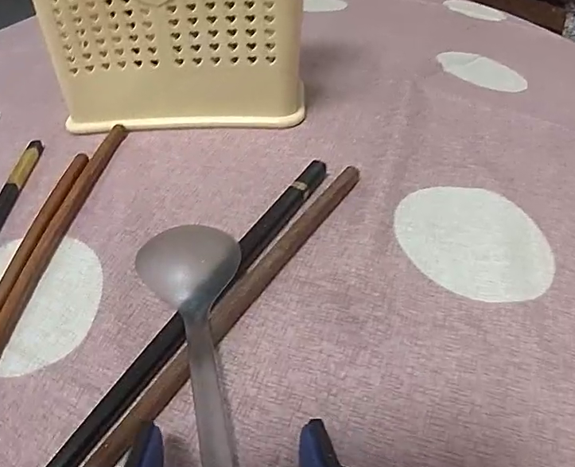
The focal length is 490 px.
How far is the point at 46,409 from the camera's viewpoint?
129 millimetres

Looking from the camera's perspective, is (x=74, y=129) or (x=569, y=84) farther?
(x=569, y=84)

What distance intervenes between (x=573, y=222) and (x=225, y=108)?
18.0 cm

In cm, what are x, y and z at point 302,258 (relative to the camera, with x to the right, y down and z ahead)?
(0.6, 0.9, 17.9)

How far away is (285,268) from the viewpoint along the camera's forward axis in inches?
6.93

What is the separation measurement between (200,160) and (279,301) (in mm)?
94

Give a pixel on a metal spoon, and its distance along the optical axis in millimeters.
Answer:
(186, 266), 167 millimeters

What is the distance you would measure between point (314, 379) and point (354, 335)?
21 mm

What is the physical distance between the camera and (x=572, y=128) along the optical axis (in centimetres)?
27.7

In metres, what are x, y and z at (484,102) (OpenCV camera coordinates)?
(0.127, -0.087, 0.289)

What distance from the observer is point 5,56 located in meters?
0.380

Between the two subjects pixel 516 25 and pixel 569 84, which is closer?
pixel 569 84

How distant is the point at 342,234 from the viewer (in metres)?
0.189

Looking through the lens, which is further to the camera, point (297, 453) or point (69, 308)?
point (69, 308)

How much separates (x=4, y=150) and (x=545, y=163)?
30.1 centimetres

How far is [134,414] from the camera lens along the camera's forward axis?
0.125 metres

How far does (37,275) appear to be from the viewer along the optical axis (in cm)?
16.8

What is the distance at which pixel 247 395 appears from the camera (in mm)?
136
